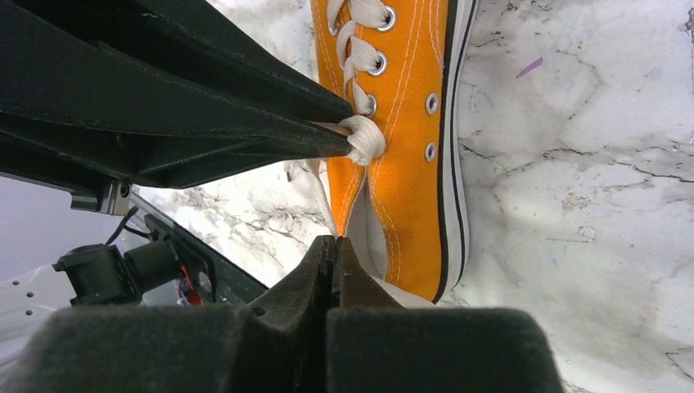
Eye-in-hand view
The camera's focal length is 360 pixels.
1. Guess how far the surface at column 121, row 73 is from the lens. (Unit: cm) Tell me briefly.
It's 8.8 centimeters away.
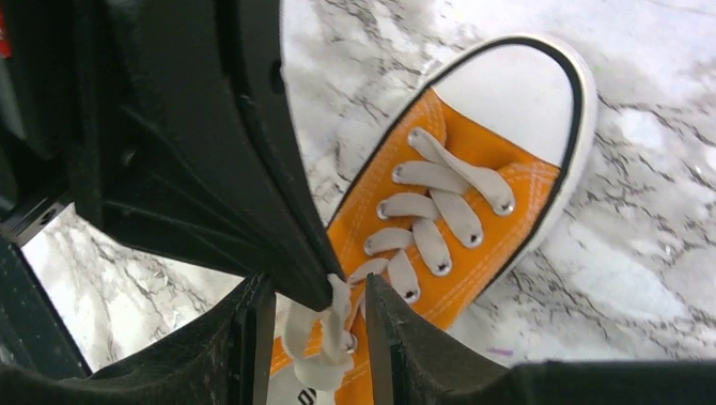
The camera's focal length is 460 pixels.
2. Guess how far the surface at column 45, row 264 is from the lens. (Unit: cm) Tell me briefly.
It's 34.8 centimeters away.
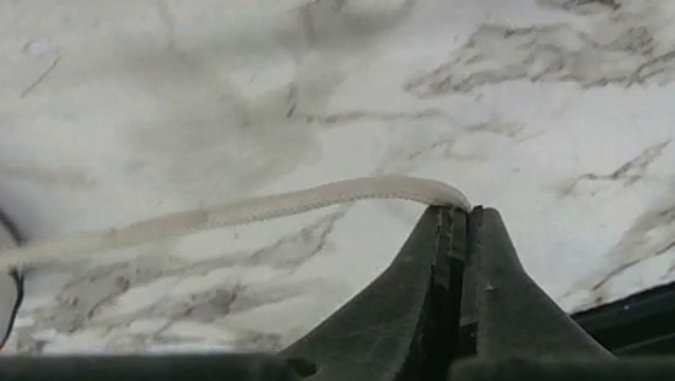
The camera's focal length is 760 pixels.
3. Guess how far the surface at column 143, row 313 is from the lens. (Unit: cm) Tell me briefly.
It's 27.3 centimeters away.
